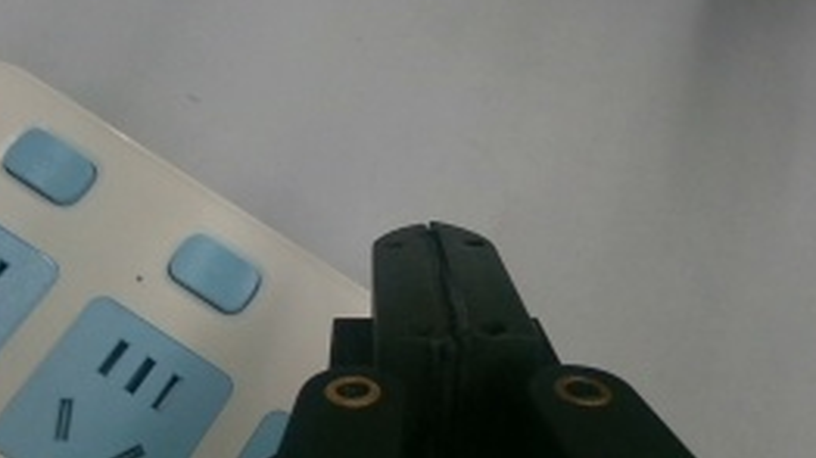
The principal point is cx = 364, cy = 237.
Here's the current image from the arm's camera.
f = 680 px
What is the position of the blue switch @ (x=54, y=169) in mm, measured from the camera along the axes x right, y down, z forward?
-66, -14, 144
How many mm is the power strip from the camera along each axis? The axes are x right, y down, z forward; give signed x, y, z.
-59, 15, 136
